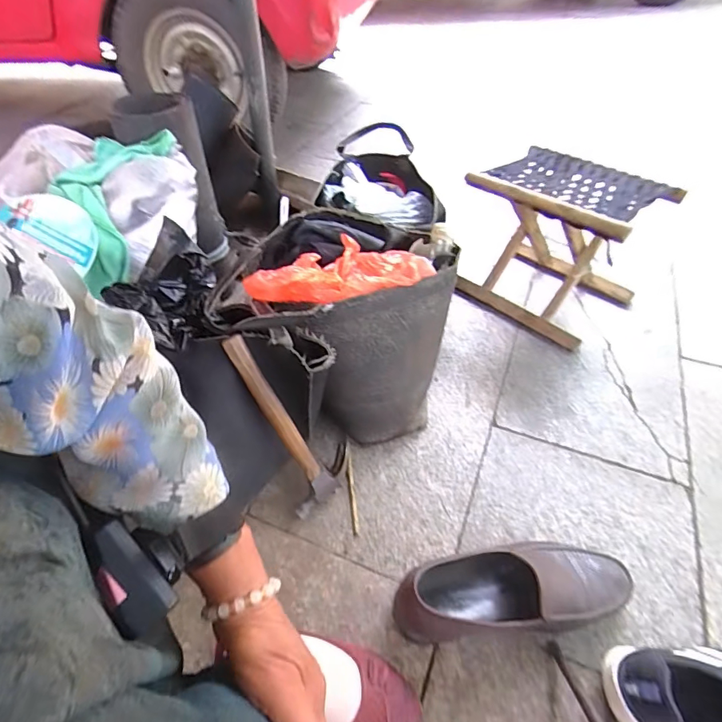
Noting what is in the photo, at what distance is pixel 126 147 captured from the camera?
2.462 feet

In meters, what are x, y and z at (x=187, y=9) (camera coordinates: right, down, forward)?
(-0.627, -1.270, 1.588)

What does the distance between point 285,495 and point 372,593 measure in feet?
0.625

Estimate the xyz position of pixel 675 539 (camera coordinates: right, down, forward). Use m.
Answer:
(0.428, 0.243, 0.597)

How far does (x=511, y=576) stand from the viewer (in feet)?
1.811

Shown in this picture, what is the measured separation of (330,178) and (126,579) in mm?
848

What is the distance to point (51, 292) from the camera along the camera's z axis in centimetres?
21.7

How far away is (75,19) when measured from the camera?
4.920 ft

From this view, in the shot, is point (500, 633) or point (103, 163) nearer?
point (500, 633)

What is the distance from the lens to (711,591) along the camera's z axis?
1.815ft

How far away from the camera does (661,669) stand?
1.411 ft

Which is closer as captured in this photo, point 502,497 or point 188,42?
point 502,497

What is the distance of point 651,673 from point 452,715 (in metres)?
0.209

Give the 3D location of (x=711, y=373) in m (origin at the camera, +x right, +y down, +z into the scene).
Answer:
(0.632, 0.023, 0.793)

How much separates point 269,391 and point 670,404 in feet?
2.196

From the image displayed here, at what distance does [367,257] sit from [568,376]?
1.423 ft

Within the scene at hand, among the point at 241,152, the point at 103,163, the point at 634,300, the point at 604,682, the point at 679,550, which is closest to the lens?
the point at 604,682

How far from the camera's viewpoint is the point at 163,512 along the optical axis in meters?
0.279

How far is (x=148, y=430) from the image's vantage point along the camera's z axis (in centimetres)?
27.2

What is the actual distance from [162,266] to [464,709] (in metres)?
0.625

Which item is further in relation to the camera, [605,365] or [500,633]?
[605,365]

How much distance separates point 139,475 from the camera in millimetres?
281

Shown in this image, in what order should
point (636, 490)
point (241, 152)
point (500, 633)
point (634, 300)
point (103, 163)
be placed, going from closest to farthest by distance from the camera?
point (500, 633) < point (636, 490) < point (103, 163) < point (634, 300) < point (241, 152)
